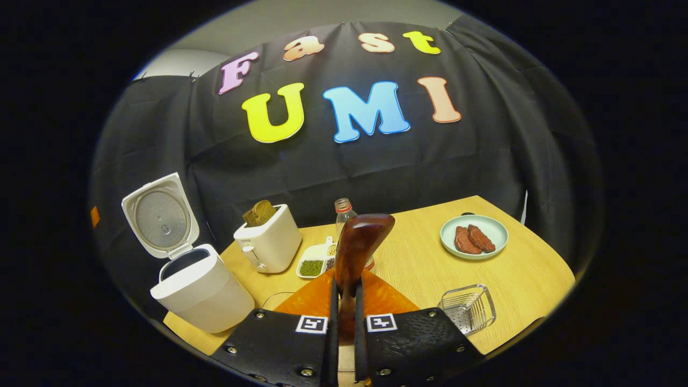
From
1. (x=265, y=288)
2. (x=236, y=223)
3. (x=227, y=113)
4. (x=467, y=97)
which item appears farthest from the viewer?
(x=236, y=223)

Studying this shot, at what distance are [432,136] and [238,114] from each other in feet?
3.01

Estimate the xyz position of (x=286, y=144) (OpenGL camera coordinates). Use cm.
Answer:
(-25.2, 26.1, -69.5)

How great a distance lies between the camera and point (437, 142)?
63.1 centimetres

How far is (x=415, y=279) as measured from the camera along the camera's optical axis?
0.31 meters

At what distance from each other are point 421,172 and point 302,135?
0.54 metres

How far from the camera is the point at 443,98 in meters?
0.56

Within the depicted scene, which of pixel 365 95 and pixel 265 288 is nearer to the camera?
pixel 265 288

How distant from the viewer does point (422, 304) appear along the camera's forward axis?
239 mm

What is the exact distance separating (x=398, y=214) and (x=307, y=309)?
0.60 meters

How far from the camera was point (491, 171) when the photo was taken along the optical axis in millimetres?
604

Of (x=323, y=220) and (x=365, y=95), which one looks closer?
(x=365, y=95)

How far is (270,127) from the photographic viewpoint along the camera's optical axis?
0.67 m

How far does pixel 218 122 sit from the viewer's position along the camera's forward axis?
25.47 inches

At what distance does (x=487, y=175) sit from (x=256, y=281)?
1.06 meters

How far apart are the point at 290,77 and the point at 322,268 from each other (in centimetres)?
89.7

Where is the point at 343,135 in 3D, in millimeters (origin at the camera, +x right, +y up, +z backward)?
(-3, 290, -674)

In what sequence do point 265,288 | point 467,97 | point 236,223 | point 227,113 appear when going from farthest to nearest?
point 236,223, point 227,113, point 467,97, point 265,288

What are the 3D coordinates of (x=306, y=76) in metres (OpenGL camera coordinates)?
(-0.175, 0.634, -0.595)

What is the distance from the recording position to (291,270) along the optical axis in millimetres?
438

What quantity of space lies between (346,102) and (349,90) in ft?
0.24

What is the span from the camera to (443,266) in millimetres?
318
